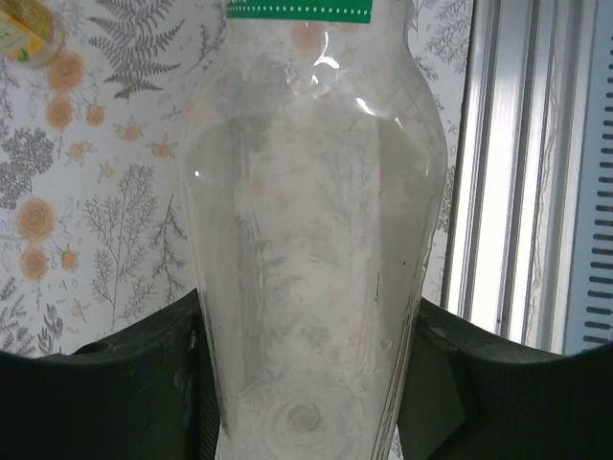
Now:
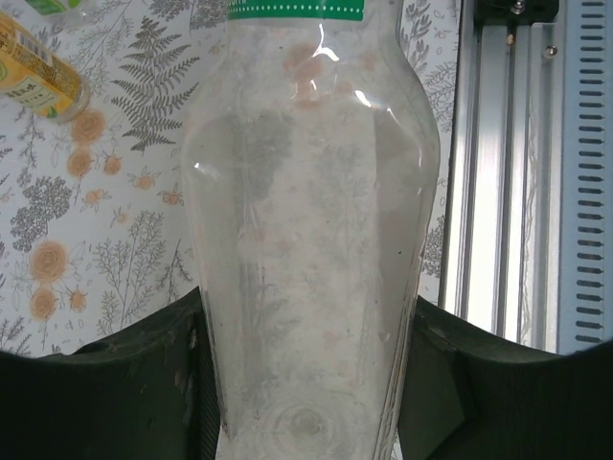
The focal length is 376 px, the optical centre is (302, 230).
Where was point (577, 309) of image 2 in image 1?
[590, 263]
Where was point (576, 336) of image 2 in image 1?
[587, 292]
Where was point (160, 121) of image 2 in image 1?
[144, 64]
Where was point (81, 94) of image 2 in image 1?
[55, 33]
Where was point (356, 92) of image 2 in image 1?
moved
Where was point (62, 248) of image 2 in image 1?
[49, 206]
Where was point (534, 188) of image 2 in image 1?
[554, 136]
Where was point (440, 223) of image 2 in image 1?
[449, 174]
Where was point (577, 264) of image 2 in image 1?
[594, 216]
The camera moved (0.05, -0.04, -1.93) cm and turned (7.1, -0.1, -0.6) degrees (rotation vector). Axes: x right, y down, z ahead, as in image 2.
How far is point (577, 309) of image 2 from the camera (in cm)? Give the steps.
Match in image 1: (590, 263)
Lens distortion: small
Corrected for the turn = (590, 263) rotated by (-7.1, 0.1, 0.6) degrees = (596, 314)
Parallax in x = 596 - 577 = 19 px
Pixels from centre = 596 - 302 = 294 px
Depth = (focal length * move right - pixels from centre * move ahead) / parallax = (376 * 0.05 - 294 * (-1.93)) / 19 = (18.8 - (-567.42)) / 19 = 586.22 / 19 = 30.9 cm
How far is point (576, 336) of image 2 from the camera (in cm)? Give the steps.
Match in image 1: (587, 292)
Lens distortion: small
Corrected for the turn = (587, 292) rotated by (-7.1, 0.1, 0.6) degrees = (596, 344)
Parallax in x = 596 - 576 = 20 px
Pixels from centre = 596 - 302 = 294 px
Depth = (focal length * move right - pixels from centre * move ahead) / parallax = (376 * 0.05 - 294 * (-1.93)) / 20 = (18.8 - (-567.42)) / 20 = 586.22 / 20 = 29.3 cm
